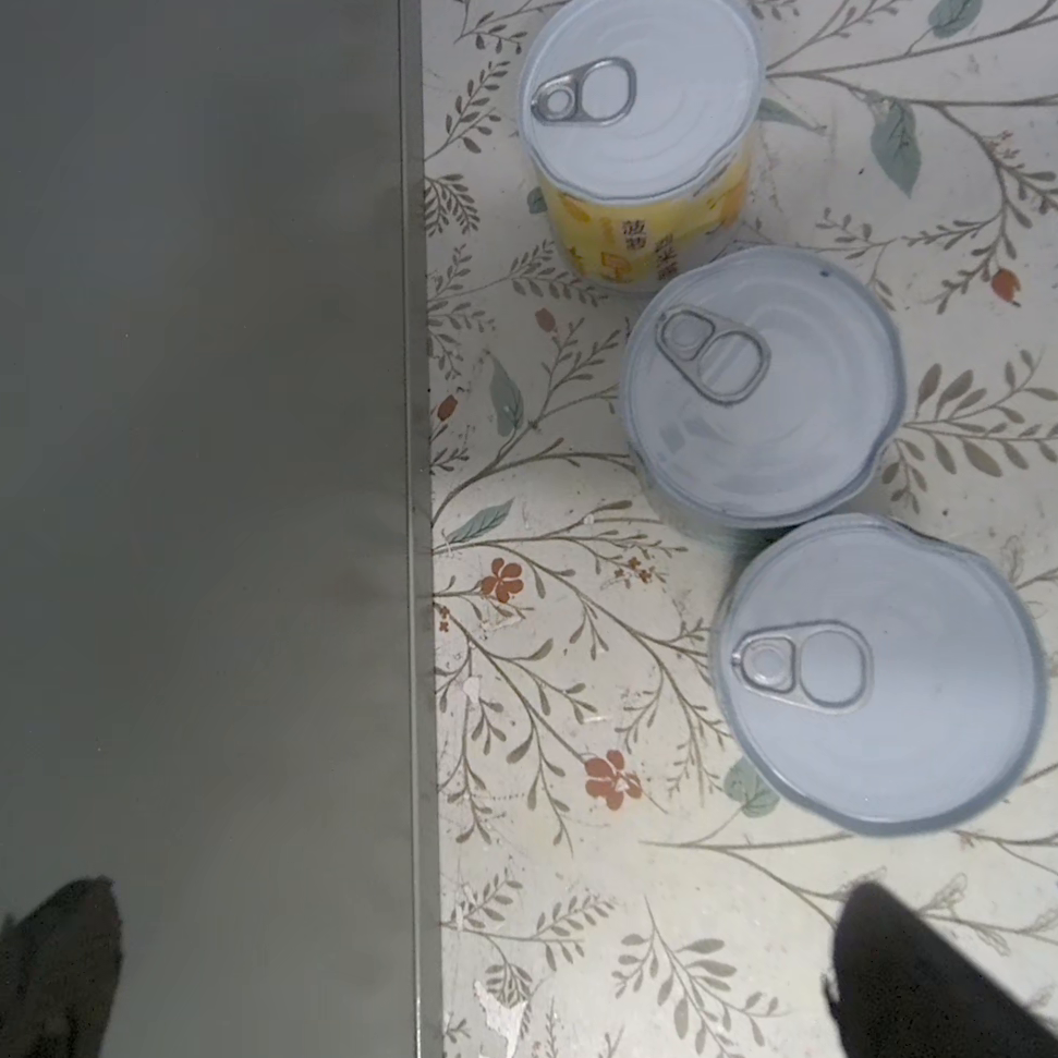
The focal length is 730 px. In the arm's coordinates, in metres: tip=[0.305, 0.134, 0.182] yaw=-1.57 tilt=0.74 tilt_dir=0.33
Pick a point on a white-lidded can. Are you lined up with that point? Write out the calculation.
White-lidded can: pixel (647, 62)
Going straight down, the gripper lands at: (607, 771)
Gap right in the image: about 0.028 m
Gap up in the image: about 0.205 m
Image right, in the arm's axes = (cos(yaw), sin(yaw)) = (cos(-1.57), sin(-1.57)) = (0.001, -1.000)
Image up, in the arm's axes = (-sin(yaw), cos(yaw)) = (1.000, 0.001)
Move = gap right * image right + gap up * image up = 0.028 * (0.001, -1.000) + 0.205 * (1.000, 0.001) = (0.205, -0.028) m
Goal = tip + move = (0.305, 0.134) + (0.205, -0.028) = (0.510, 0.106) m
Length of the move = sqrt(0.205^2 + (-0.028)^2) = 0.207 m
Lined up (within 0.02 m)? 0.207 >= 0.02, so no
